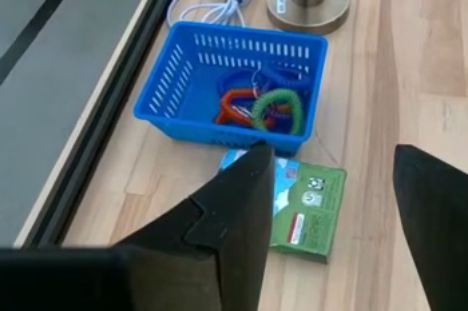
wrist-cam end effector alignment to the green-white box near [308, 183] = left 0.2 centimeters, down 13.7 centimeters
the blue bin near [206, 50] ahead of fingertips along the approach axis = 33.4 centimeters
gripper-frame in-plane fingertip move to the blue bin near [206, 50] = left 10.5 centimeters, down 5.5 centimeters
